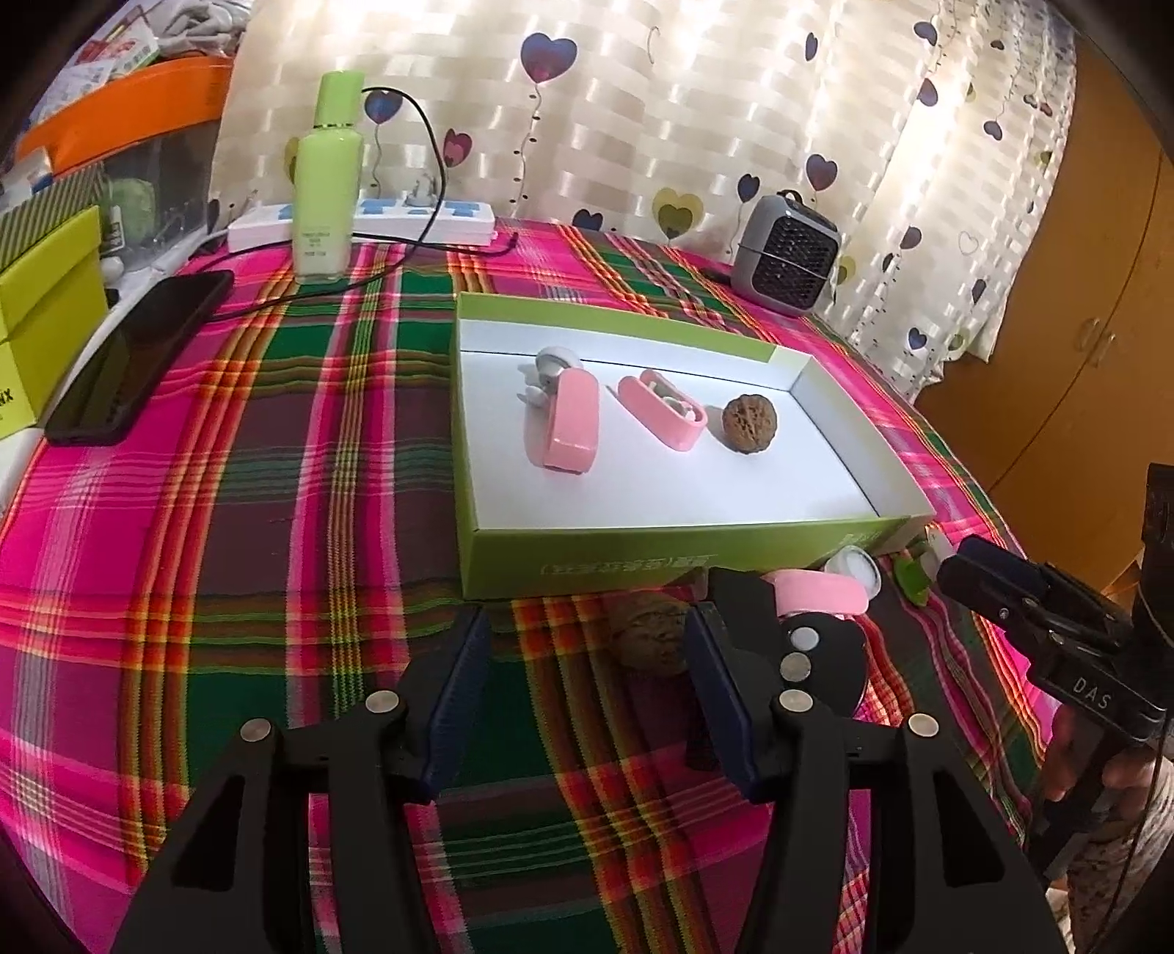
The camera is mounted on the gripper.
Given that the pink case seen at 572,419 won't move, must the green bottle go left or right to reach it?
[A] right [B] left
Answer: [A] right
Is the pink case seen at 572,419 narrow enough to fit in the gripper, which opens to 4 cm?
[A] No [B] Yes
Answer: [B] Yes
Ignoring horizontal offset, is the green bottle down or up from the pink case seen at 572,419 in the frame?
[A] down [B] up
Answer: [B] up
